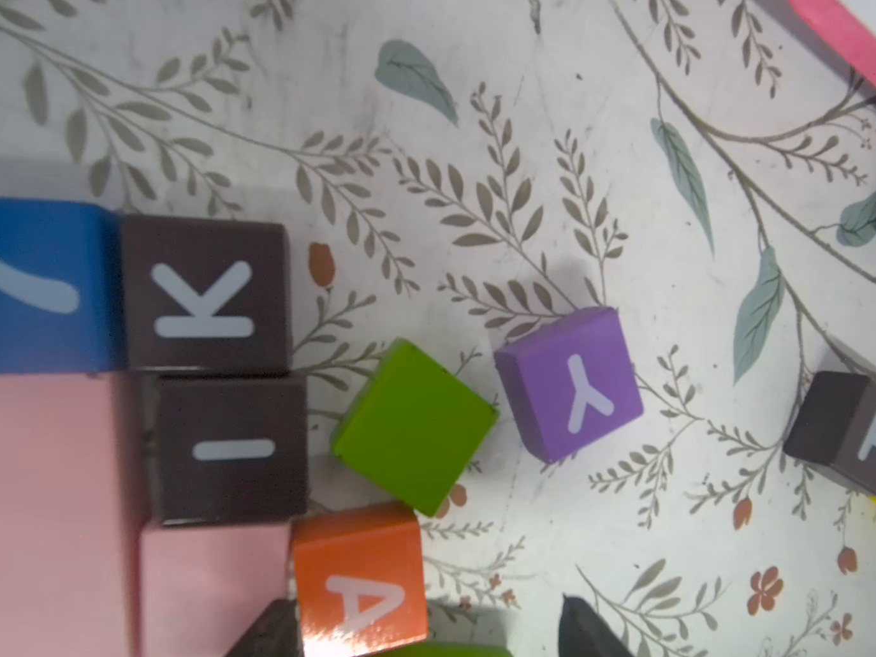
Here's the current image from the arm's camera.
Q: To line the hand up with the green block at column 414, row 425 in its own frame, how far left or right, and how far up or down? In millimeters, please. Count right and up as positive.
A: -6, 33
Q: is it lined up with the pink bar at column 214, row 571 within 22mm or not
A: No.
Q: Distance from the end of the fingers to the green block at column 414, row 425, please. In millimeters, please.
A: 41
